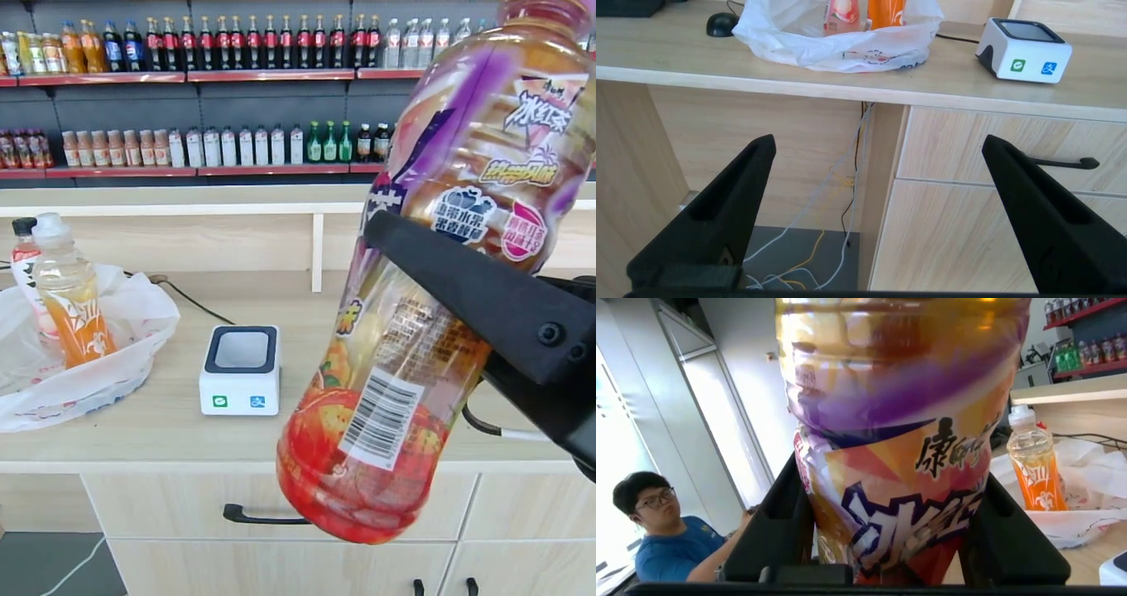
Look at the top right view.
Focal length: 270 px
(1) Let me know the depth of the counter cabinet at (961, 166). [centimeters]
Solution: 44.0 cm
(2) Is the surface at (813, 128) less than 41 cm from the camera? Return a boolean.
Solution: false
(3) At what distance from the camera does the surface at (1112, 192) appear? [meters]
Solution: 0.477 m
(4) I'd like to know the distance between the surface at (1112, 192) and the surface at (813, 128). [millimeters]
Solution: 793 mm
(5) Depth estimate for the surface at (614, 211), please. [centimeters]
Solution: 83.6 cm
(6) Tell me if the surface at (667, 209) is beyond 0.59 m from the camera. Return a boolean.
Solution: true
